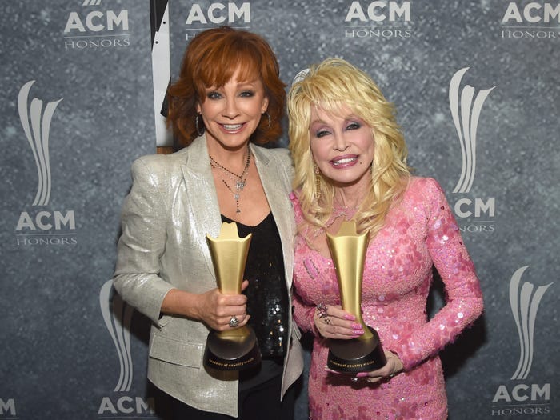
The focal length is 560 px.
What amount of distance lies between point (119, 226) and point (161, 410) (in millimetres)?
844

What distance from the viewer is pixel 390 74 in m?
2.23

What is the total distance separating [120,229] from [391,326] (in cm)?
126

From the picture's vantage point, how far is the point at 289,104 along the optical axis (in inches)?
66.6

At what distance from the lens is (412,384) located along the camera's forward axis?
160 centimetres

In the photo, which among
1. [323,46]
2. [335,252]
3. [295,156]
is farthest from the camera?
[323,46]

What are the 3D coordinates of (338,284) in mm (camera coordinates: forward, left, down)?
(1442, -152, 192)

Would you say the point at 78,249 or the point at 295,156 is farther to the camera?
the point at 78,249

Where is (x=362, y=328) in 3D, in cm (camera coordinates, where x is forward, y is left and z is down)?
(142, -21, 30)

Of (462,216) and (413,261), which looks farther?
(462,216)

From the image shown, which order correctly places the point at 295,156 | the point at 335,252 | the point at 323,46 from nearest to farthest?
the point at 335,252 → the point at 295,156 → the point at 323,46

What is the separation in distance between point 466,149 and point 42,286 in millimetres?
1869

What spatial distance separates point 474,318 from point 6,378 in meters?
2.00

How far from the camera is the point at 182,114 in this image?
68.6 inches

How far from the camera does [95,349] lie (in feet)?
7.95

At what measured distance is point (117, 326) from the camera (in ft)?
7.90

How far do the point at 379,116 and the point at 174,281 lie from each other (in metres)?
0.76

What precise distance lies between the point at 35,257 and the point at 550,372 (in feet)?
7.50

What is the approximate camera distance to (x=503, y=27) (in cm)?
222

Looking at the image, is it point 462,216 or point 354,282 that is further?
point 462,216

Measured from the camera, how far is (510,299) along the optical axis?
2.40 meters

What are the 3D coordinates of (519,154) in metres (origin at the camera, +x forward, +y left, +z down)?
(2.30, -0.99, -0.23)

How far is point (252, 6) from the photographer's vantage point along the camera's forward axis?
219 cm
